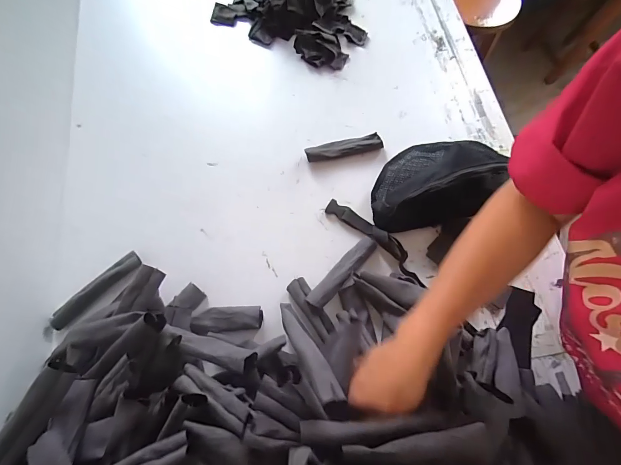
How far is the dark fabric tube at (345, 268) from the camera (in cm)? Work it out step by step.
Edges: (373, 240), (311, 305)
Physical size ≈ 14.9 cm
Apparent size = √((373 − 311)² + (305 − 240)²) = 90 px
Focal length ≈ 320 px
Depth = focal length × physical size ÷ apparent size = 320 × 14.9 ÷ 90 = 53.0 cm
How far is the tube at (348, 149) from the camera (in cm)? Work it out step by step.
Edges: (306, 157), (381, 140)
Physical size ≈ 15.0 cm
Apparent size = √((381 − 306)² + (157 − 140)²) = 77 px
Depth = focal length × physical size ÷ apparent size = 320 × 15.0 ÷ 77 = 62.3 cm
